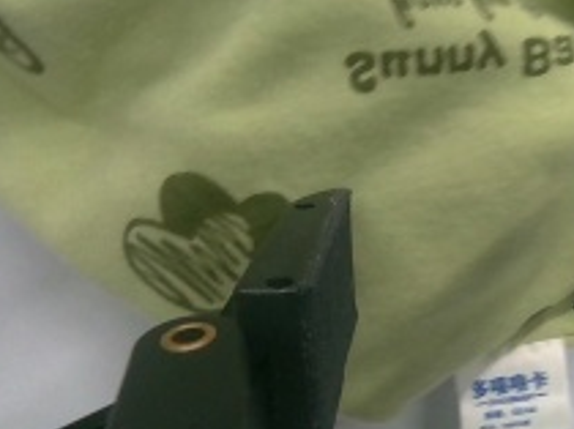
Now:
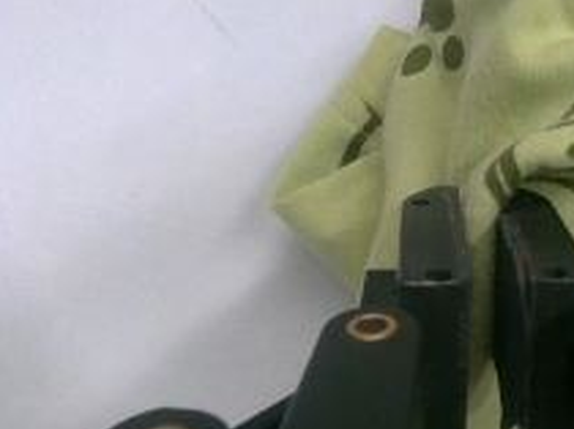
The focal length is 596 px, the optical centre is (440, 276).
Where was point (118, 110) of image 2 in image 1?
hidden
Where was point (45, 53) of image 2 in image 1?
hidden
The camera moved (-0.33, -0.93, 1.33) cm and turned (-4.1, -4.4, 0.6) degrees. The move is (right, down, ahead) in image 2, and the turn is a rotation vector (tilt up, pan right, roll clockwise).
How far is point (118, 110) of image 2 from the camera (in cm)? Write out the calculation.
Match in image 1: hidden, so can't triangulate
Estimated depth ≈ 14.9 cm
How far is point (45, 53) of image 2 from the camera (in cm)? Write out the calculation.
Match in image 1: hidden, so can't triangulate
Estimated depth ≈ 15.1 cm
